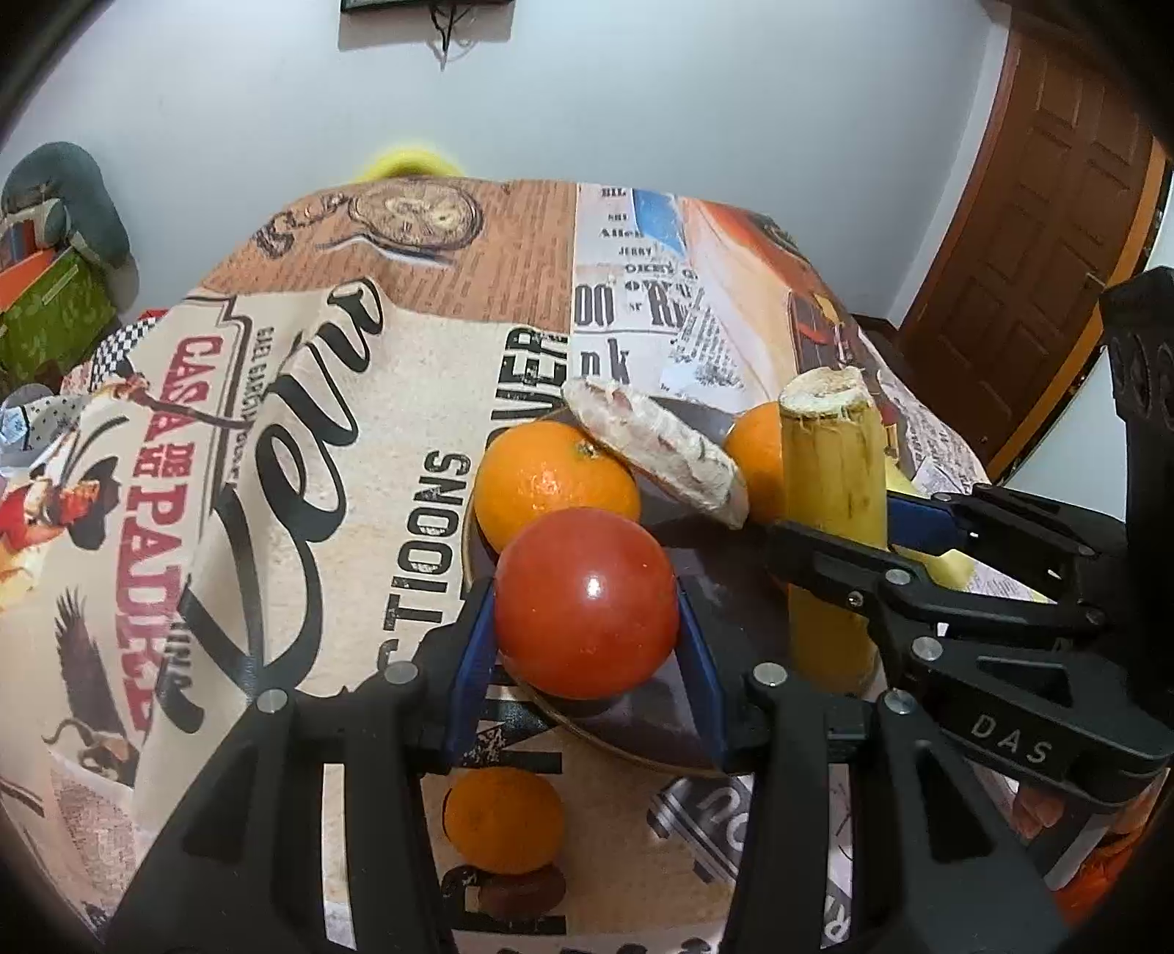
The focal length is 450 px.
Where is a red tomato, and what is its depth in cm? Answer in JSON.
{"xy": [585, 614], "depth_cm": 9.0}
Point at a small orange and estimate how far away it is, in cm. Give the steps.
Location: (540, 468)
Opposite edges: (473, 497), (621, 462)
Size in the image = sqrt((621 - 473)**2 + (497 - 462)**2) = 152 px
Actual size ~ 5.4 cm
Depth = focal length * actual size / size in the image = 450 * 5.4 / 152 = 16.0 cm
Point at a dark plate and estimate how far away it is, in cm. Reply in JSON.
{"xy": [646, 723], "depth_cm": 13.4}
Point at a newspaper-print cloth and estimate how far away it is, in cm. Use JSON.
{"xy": [295, 432], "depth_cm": 18.5}
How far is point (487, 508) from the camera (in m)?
0.150
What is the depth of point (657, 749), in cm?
12.4
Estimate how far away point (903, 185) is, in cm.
119.9
